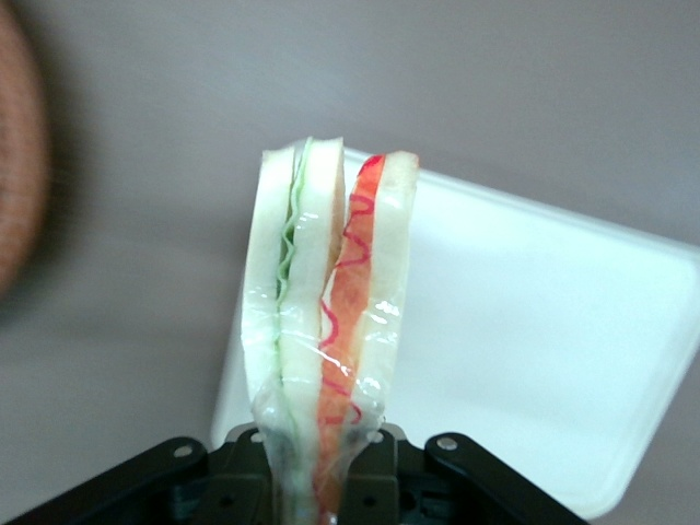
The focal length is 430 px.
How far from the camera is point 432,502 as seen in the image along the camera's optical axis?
106mm

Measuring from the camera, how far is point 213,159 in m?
0.285

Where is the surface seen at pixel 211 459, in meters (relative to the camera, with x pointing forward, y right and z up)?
(0.109, -0.037, -0.050)

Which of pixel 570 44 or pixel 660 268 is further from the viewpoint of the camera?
pixel 660 268

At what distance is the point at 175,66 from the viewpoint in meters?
0.267

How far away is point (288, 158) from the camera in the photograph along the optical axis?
0.121 metres

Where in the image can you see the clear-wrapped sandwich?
(328, 317)

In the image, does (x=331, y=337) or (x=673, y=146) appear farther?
(x=673, y=146)

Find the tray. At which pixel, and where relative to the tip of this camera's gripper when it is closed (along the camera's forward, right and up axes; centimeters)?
(525, 328), offset (18.3, 15.4, 0.3)

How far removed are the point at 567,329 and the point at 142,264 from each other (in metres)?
0.335

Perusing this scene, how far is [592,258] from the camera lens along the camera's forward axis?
1.109 ft

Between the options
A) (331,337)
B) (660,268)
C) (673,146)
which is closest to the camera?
(331,337)

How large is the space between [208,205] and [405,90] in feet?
0.513

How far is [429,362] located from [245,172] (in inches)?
8.02

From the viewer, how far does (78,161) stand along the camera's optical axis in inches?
10.72

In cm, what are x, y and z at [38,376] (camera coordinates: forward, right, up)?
(30.9, -23.0, -8.0)

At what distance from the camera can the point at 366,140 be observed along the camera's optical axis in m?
0.295

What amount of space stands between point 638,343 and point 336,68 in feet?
1.101

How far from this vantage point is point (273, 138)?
0.287 meters
